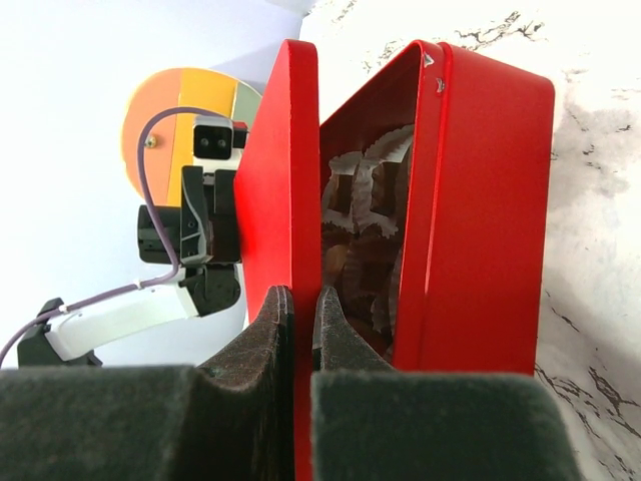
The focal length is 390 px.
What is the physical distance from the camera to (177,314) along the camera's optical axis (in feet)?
1.704

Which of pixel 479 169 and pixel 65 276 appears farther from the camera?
pixel 65 276

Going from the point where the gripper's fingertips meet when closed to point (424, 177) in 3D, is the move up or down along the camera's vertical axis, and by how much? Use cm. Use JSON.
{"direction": "up", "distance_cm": 4.4}

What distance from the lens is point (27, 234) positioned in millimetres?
737

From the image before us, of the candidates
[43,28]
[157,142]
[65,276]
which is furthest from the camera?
[65,276]

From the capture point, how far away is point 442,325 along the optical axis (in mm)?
147

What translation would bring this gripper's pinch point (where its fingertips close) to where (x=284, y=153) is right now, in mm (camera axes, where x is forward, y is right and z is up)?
(1, -9, 54)

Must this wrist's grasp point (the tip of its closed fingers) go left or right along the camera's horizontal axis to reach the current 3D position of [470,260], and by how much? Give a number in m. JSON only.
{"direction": "right", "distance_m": 0.062}

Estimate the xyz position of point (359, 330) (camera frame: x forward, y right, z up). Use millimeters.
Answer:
(281, 25, -62)

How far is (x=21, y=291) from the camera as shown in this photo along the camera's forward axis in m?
0.776

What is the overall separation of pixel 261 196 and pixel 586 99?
15.4 cm

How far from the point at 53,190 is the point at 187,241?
494mm

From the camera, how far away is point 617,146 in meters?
0.140

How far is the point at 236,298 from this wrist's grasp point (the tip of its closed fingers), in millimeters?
397

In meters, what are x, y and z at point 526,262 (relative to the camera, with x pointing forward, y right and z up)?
(0.160, 0.083, -0.008)

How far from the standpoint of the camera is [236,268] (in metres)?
0.515

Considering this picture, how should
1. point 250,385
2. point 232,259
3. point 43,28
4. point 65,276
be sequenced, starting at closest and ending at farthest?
1. point 250,385
2. point 232,259
3. point 43,28
4. point 65,276

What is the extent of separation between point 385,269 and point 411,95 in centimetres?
10.5

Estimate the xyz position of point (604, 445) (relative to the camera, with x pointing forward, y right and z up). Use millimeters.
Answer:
(132, 96, -69)

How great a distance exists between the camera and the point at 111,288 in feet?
2.657

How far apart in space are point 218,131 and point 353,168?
0.170m

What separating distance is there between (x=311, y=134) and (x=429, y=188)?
0.157 ft

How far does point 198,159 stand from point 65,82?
0.413 metres

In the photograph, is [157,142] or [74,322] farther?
[157,142]

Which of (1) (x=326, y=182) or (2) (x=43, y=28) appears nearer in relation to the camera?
(1) (x=326, y=182)

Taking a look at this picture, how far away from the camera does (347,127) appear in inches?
10.40

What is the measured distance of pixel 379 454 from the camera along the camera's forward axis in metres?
0.029
